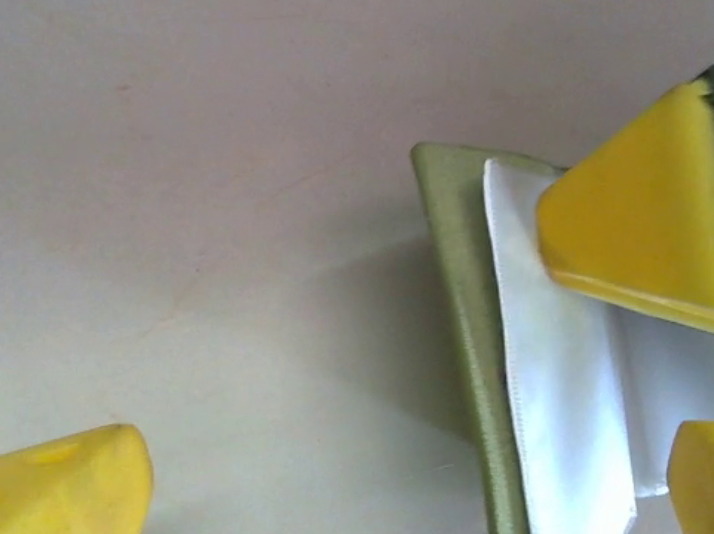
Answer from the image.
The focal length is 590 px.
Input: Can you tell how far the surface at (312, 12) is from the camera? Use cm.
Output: About 16.2 cm from the camera.
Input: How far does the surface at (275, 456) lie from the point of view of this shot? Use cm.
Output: I'd say 15.0 cm.
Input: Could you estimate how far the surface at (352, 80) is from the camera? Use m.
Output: It's roughly 0.164 m from the lens.
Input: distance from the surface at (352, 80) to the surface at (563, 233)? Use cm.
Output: Around 8.5 cm.
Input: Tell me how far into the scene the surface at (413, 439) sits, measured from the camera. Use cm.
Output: Looks like 16.1 cm.
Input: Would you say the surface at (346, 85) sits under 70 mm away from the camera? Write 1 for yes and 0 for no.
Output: 0
